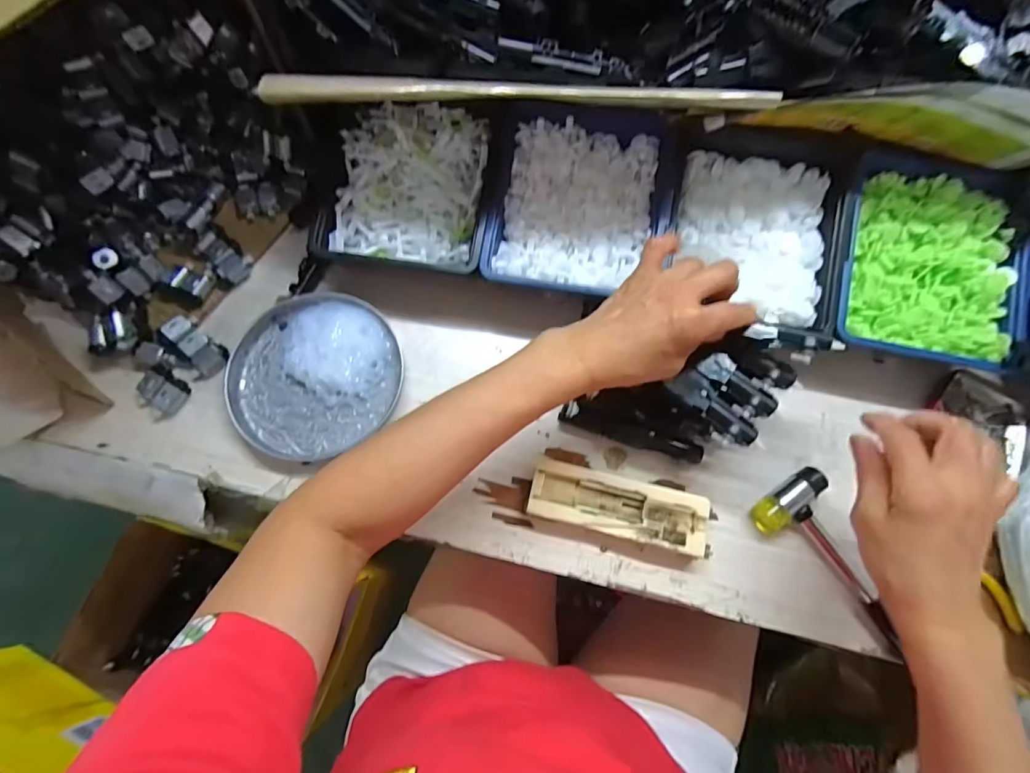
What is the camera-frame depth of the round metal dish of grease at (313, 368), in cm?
41.7
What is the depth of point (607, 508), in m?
0.377
